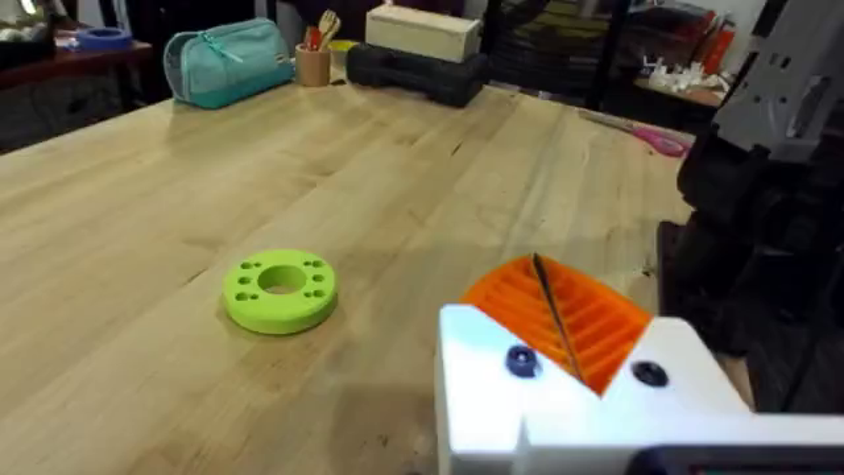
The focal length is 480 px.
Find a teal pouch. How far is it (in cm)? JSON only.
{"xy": [227, 65], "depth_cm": 71.9}
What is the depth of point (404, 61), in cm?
85.6
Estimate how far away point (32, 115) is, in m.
2.22
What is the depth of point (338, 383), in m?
0.34
